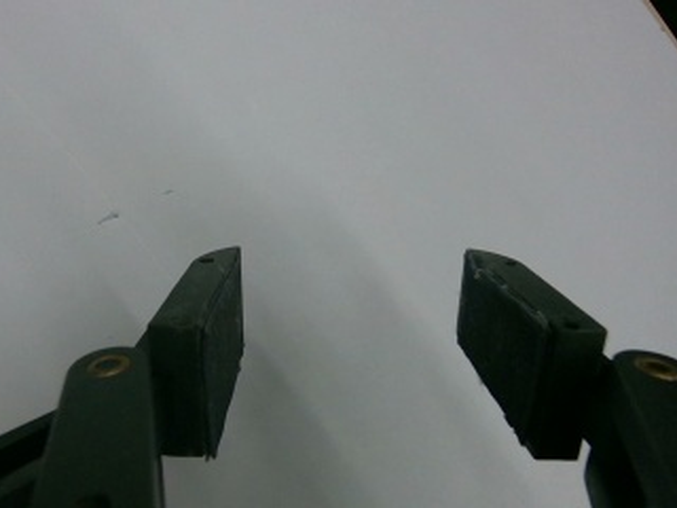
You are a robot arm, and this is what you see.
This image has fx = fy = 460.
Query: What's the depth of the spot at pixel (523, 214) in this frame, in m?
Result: 0.212
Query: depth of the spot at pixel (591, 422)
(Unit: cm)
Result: 7.3
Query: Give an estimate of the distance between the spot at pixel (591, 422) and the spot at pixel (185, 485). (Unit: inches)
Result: 3.8
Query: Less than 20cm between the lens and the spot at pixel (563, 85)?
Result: No.
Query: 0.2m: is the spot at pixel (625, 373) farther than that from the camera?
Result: No.
